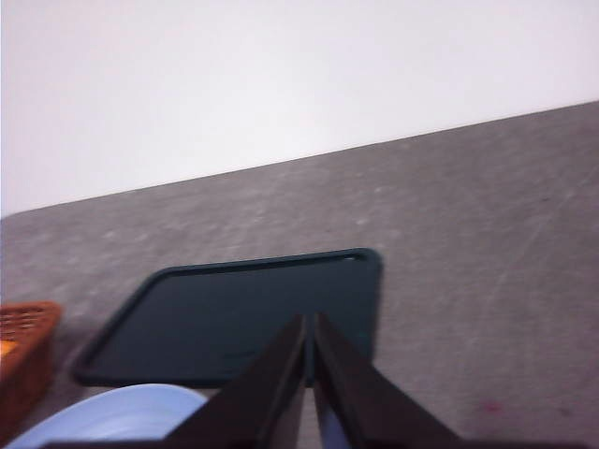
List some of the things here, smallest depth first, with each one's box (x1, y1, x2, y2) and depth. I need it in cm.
light blue plate: [6, 384, 207, 449], 30.0 cm
brown basket: [0, 301, 61, 446], 33.1 cm
orange object: [0, 340, 18, 359], 35.8 cm
dark green tray: [73, 249, 381, 388], 38.0 cm

